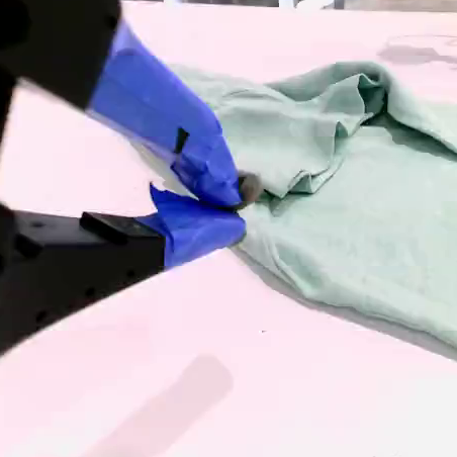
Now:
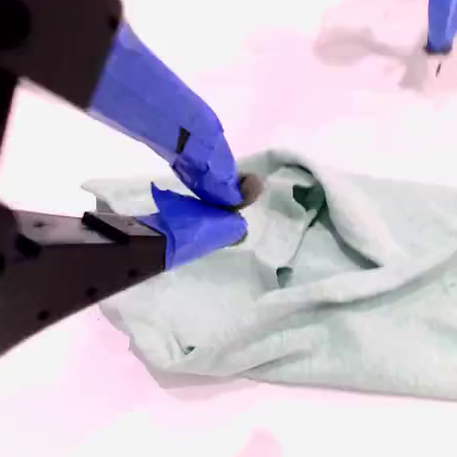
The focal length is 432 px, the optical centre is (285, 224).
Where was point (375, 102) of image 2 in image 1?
[443, 85]
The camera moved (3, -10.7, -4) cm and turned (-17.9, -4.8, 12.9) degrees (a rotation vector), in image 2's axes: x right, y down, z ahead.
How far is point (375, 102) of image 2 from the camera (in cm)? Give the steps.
Match in image 1: (443, 85)
Lens distortion: too large to triangulate
Depth by eye ~ 24.7 cm
